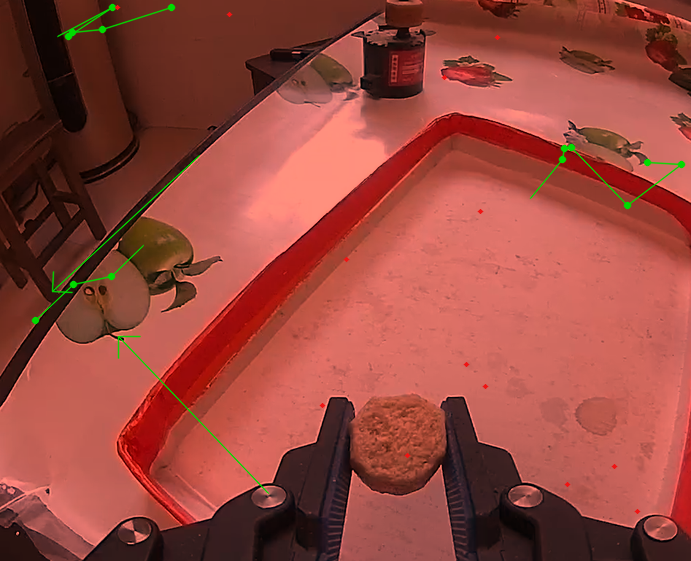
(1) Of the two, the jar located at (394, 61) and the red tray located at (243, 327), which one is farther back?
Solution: the jar
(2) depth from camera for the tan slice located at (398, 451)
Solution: 9.7 cm
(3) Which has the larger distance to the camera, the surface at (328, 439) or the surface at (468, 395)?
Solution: the surface at (468, 395)
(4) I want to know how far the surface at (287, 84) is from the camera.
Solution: 36.9 cm
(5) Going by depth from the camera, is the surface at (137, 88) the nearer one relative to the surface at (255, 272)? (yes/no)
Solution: no
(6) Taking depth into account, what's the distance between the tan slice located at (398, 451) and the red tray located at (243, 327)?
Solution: 11.9 cm
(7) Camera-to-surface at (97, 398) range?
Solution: 19.2 cm
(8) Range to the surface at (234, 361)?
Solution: 20.0 cm
